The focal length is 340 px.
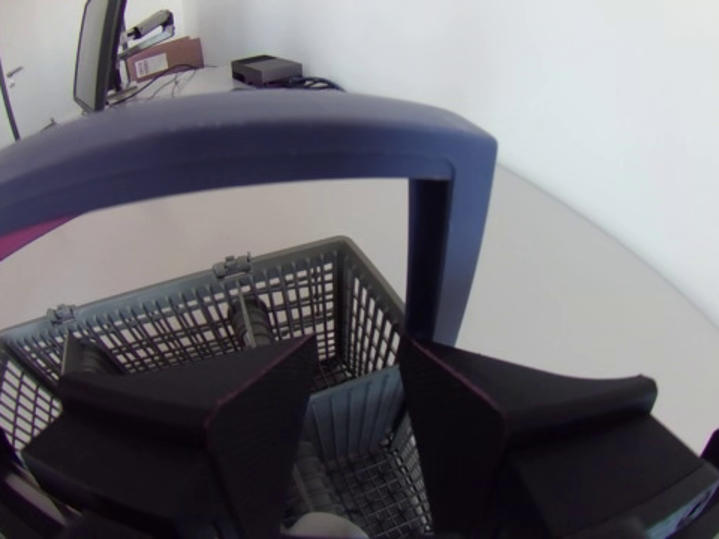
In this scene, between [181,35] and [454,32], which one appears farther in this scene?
[181,35]

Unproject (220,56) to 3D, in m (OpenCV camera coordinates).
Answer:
(-0.663, -1.003, 1.288)

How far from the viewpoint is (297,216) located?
373 millimetres

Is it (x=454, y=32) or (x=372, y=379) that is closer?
(x=372, y=379)

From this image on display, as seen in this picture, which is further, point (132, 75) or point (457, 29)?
point (132, 75)

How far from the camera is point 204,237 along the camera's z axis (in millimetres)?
344

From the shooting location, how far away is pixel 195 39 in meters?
1.47

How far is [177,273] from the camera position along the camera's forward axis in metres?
0.30

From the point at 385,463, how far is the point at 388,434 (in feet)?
0.07

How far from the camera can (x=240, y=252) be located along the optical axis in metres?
0.33

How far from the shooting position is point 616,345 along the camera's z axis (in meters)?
0.26

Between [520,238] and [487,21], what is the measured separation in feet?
1.10

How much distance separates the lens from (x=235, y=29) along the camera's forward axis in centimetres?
105.9

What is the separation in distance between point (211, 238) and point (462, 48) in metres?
0.47

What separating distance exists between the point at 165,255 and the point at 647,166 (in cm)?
58.0

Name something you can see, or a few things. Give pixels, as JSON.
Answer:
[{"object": "handle", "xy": [243, 142]}, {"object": "basket", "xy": [198, 321]}]

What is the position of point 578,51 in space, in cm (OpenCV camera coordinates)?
(28.4, -27.6, 30.3)

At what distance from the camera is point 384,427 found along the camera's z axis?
0.18 metres
